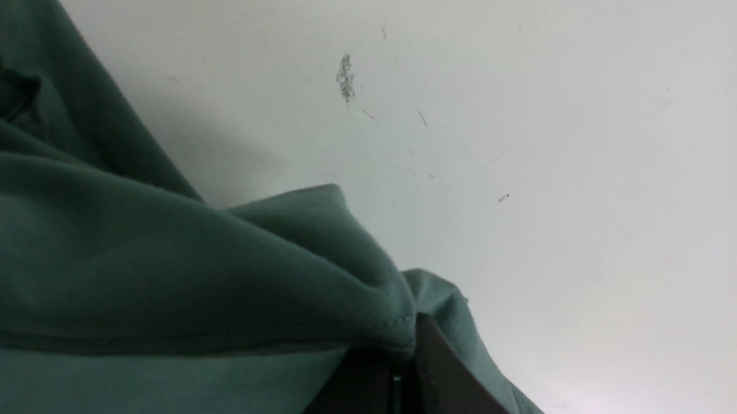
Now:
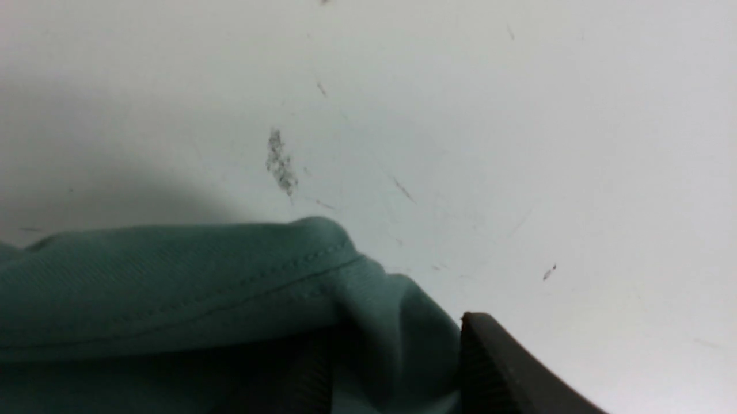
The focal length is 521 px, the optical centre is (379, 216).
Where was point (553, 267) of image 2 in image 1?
[506, 195]
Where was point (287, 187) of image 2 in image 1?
[346, 96]
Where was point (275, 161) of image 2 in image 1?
[342, 76]
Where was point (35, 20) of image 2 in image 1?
out of view
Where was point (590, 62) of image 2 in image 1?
[569, 64]
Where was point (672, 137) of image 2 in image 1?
[608, 131]
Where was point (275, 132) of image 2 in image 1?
[347, 56]
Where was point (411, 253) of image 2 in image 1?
[419, 163]
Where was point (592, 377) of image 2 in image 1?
[513, 272]
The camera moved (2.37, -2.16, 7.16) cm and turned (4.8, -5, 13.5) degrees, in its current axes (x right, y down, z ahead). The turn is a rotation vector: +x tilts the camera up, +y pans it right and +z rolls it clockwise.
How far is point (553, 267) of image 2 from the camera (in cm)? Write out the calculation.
Match in image 1: (506, 195)
Lens distortion: small
Corrected for the turn = (506, 195) rotated by (-4.8, 5, -13.5) degrees = (551, 203)
Shift in y = 203 - 267 = -64 px
Pixels from centre = 203 - 216 = -13 px
Depth = (focal length · move down - pixels from centre · move ahead) / shift = (521 · (-2.16) - (-13) · 7.16) / (-64) = (-1125.36 - (-93.08)) / (-64) = -1032.28 / (-64) = 16.1 cm
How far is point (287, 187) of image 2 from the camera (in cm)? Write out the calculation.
Match in image 1: (346, 96)
Lens distortion: small
Corrected for the turn = (346, 96) rotated by (-4.8, 5, -13.5) degrees = (370, 147)
Shift in x = 370 - 287 = 83 px
Pixels from centre = 370 - 379 = -9 px
Depth = (focal length · move right - pixels from centre · move ahead) / shift = (521 · 2.37 - (-9) · 7.16) / 83 = (1234.77 - (-64.44)) / 83 = 1299.21 / 83 = 15.7 cm
